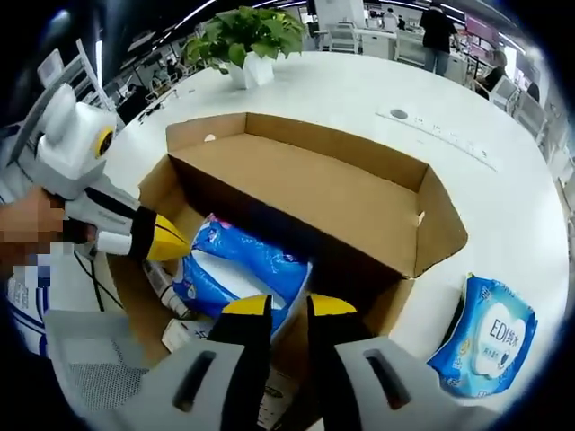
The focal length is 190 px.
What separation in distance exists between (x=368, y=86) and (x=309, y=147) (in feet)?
1.110

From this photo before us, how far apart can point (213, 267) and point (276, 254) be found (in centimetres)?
5.7

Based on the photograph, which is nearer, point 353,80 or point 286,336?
point 286,336

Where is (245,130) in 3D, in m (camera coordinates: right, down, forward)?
(-0.076, -0.147, 0.312)

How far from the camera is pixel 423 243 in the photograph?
0.102 metres

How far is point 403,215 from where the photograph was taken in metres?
0.140

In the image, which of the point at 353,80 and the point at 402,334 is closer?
the point at 402,334

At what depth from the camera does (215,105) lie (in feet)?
1.631

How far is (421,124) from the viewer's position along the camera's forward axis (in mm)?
279

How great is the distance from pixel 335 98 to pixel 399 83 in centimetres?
25.5

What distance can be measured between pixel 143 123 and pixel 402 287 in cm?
118.9

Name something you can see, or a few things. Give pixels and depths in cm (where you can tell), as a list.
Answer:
- open cardboard shoe box (296, 180): 17.0 cm
- white table (503, 206)

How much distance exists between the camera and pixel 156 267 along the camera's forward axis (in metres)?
0.192

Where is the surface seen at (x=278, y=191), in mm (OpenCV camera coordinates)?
(-8, -16, 147)

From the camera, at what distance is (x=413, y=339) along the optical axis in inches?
4.81

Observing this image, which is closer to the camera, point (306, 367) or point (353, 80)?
point (306, 367)

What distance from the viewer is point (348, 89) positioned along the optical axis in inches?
15.55

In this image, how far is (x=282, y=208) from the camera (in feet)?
0.420
